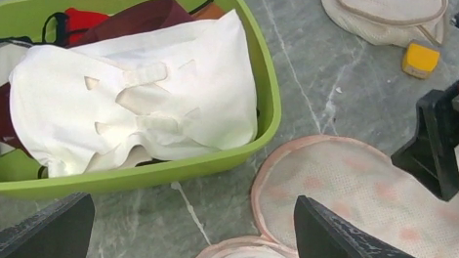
With respect to the gripper tips, the lateral displacement of the maroon garment @ (134, 14) is 0.080 meters left.
The along-axis distance from the fingertips to the maroon garment @ (134, 14) works out to 0.328 meters.
